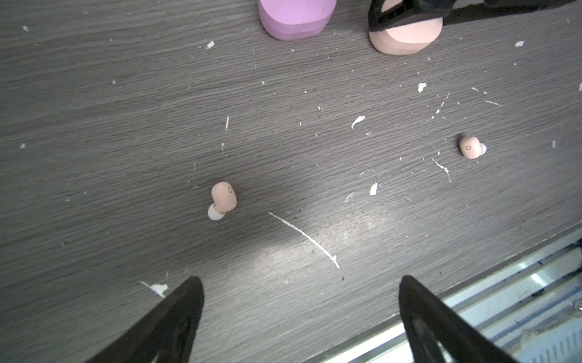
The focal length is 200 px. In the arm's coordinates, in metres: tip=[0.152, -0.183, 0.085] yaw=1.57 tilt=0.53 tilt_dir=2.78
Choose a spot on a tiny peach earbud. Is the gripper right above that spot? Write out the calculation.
Tiny peach earbud: at (223, 192)
Going straight down, the gripper lands at: (277, 240)
Offset right in the picture: about -0.041 m
Offset up in the picture: about 0.040 m
Picture right, in the arm's axes = (cos(yaw), sin(yaw)) = (cos(1.57), sin(1.57)) = (0.001, 1.000)
Picture up, in the arm's axes = (-sin(yaw), cos(yaw)) = (-1.000, 0.001)
Move = offset right * picture right + offset up * picture up = -0.041 * (0.001, 1.000) + 0.040 * (-1.000, 0.001) = (-0.040, -0.041) m
New position = tip + move = (0.152, -0.183) + (-0.040, -0.041) = (0.112, -0.224) m
Length of the move = sqrt((-0.040)^2 + (-0.041)^2) = 0.057 m
Lined up (within 0.02 m)? 0.057 >= 0.02, so no
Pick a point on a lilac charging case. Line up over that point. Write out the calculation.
Lilac charging case: at (292, 19)
Going straight down, the gripper lands at: (277, 240)
Offset right in the picture: about 0.008 m
Offset up in the picture: about 0.157 m
Picture right, in the arm's axes = (cos(yaw), sin(yaw)) = (cos(1.57), sin(1.57)) = (0.001, 1.000)
Picture up, in the arm's axes = (-sin(yaw), cos(yaw)) = (-1.000, 0.001)
Move = offset right * picture right + offset up * picture up = 0.008 * (0.001, 1.000) + 0.157 * (-1.000, 0.001) = (-0.157, 0.008) m
New position = tip + move = (0.152, -0.183) + (-0.157, 0.008) = (-0.005, -0.175) m
Length of the move = sqrt((-0.157)^2 + 0.008^2) = 0.157 m
Lined up to begin with (within 0.02 m)? 0.157 >= 0.02, so no
